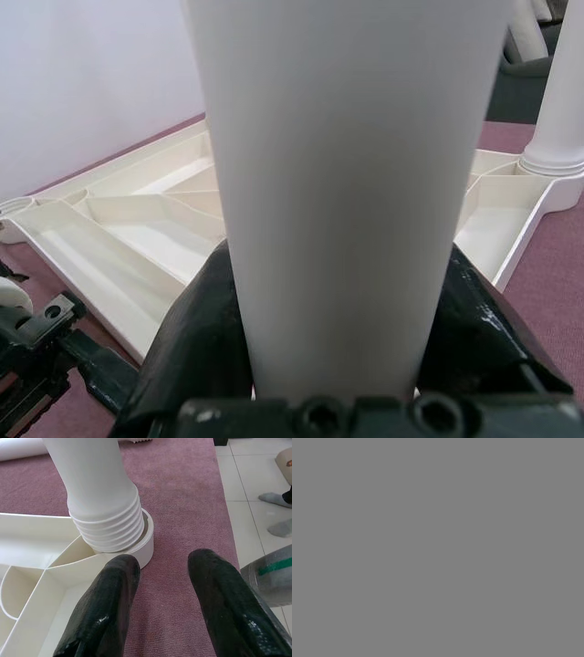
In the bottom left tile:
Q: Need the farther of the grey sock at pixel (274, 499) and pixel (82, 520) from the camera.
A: grey sock at pixel (274, 499)
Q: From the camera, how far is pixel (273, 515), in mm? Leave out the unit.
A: 995
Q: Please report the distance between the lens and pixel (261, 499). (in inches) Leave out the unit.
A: 41.9
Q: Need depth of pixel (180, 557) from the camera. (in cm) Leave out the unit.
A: 19.8
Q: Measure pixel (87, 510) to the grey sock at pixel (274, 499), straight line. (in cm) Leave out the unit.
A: 121.5
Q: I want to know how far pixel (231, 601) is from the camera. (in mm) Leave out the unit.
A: 60
